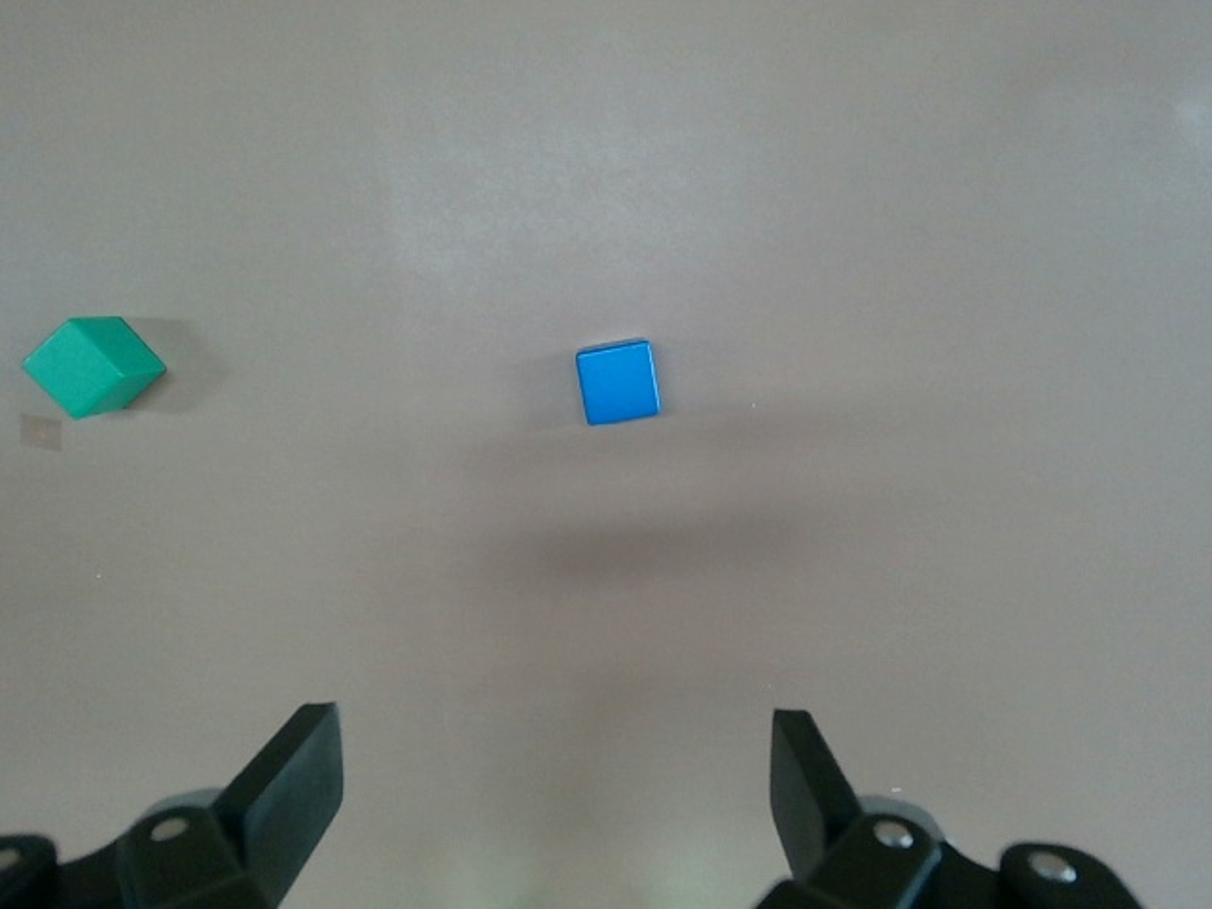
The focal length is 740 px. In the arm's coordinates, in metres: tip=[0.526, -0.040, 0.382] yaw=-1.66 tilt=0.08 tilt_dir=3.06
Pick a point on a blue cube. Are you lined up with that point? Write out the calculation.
Blue cube: pixel (616, 370)
Where the gripper would land: (591, 438)
Gap right in the image: about 0.018 m
Gap up in the image: about 0.054 m
Image right, in the arm's axes = (cos(yaw), sin(yaw)) = (cos(-1.66), sin(-1.66)) = (-0.089, -0.996)
Image up, in the arm's axes = (-sin(yaw), cos(yaw)) = (0.996, -0.089)
Move = gap right * image right + gap up * image up = 0.018 * (-0.089, -0.996) + 0.054 * (0.996, -0.089) = (0.052, -0.023) m
Target = tip + move = (0.526, -0.040) + (0.052, -0.023) = (0.578, -0.063) m
Distance to move = sqrt(0.052^2 + (-0.023)^2) = 0.057 m
Lined up (within 0.02 m)? 0.057 >= 0.02, so no
